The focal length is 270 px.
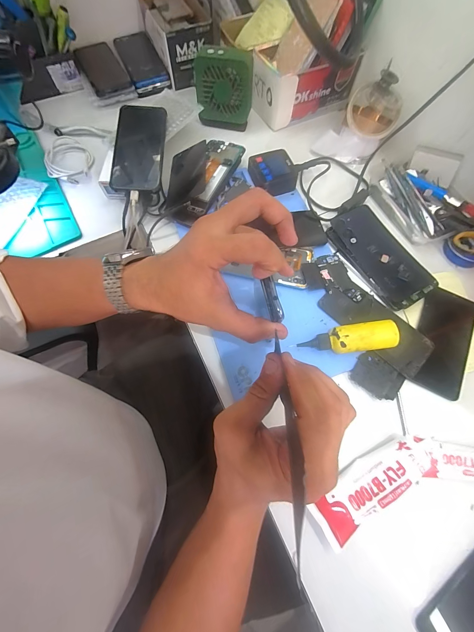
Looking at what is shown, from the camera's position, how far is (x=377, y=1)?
1.444 feet

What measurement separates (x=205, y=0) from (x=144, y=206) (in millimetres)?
476

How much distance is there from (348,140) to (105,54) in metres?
0.517

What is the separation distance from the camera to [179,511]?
1.428 ft

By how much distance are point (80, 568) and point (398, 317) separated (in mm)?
446

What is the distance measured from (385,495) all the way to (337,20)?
67.2 cm

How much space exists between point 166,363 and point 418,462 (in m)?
0.418

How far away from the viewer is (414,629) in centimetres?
27.7

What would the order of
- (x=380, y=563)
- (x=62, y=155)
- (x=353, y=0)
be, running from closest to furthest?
(x=380, y=563) < (x=353, y=0) < (x=62, y=155)

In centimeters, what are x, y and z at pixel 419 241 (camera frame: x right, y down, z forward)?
(29.8, -12.1, 44.3)

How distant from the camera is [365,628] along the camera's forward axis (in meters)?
0.294

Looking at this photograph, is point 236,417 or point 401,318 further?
point 401,318

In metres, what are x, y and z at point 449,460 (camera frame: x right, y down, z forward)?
(0.250, 0.170, 0.319)

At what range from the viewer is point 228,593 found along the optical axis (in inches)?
9.08

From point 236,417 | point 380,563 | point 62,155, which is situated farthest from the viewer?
point 62,155

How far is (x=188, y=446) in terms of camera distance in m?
0.484

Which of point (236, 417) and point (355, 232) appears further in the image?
point (355, 232)

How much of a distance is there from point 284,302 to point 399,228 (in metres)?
0.247

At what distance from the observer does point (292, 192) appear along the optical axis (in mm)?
473

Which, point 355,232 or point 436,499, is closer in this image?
point 436,499

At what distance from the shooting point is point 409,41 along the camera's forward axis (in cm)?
51.6

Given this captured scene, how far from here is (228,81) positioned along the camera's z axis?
47.0cm

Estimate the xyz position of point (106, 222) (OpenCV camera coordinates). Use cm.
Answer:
(-22.1, -15.9, 45.9)
